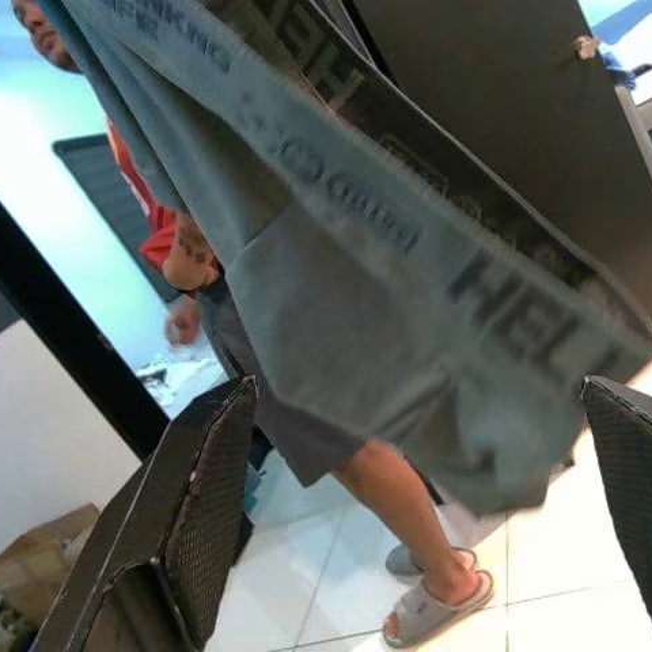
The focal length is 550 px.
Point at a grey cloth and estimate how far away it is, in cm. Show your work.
Location: (313, 447)
Edge pixels: (203, 314), (336, 467)
Size in the image = sqrt((336 - 203)**2 + (467 - 314)**2) = 203 px
True size ~ 35.1 cm
Depth = focal length * true size / size in the image = 550 * 35.1 / 203 = 95.1 cm
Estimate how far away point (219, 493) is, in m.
0.085
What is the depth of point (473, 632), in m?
1.008
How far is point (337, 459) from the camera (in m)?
0.954
